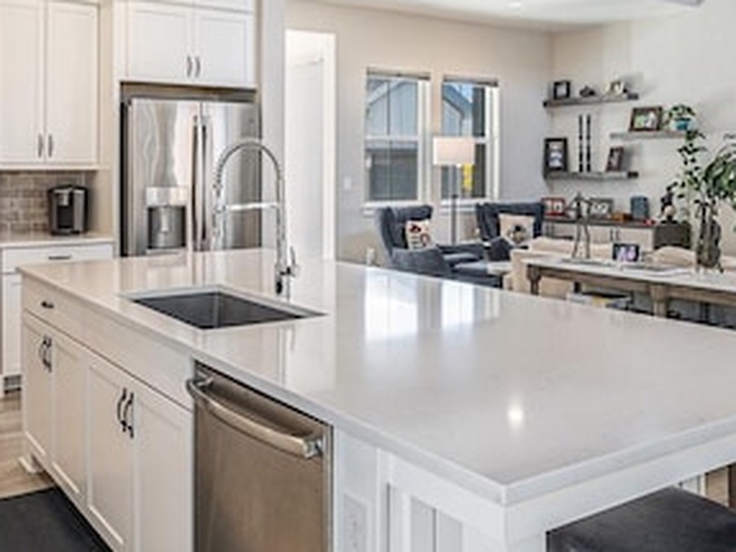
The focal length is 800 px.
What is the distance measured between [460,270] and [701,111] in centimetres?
304

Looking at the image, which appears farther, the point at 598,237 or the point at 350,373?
the point at 598,237

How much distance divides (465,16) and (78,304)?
6.66 m

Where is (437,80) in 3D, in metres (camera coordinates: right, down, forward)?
(0.74, -2.14, 8.61)

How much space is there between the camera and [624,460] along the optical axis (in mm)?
1268

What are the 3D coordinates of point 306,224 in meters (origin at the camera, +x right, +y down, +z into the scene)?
(-0.65, -0.55, 8.19)

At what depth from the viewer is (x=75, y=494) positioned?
2.82 metres

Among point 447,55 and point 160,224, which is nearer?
point 160,224

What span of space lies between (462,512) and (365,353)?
67cm

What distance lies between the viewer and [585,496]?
1233mm

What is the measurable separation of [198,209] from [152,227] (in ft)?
1.02

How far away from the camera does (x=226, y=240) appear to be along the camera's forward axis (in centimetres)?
521

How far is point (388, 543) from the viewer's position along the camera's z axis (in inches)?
57.2

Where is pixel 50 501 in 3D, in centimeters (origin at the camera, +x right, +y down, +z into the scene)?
(-125, 87, 314)

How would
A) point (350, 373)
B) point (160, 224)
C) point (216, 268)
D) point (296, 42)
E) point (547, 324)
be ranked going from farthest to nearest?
point (296, 42) > point (160, 224) > point (216, 268) > point (547, 324) > point (350, 373)

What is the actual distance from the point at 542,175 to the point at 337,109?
298cm

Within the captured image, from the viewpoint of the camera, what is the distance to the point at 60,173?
5067 millimetres

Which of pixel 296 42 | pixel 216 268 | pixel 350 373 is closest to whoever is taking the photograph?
pixel 350 373

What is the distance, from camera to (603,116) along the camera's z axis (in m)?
9.07

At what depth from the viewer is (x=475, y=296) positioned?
262cm

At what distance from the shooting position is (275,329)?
2.06m

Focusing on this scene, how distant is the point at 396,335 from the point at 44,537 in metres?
1.67
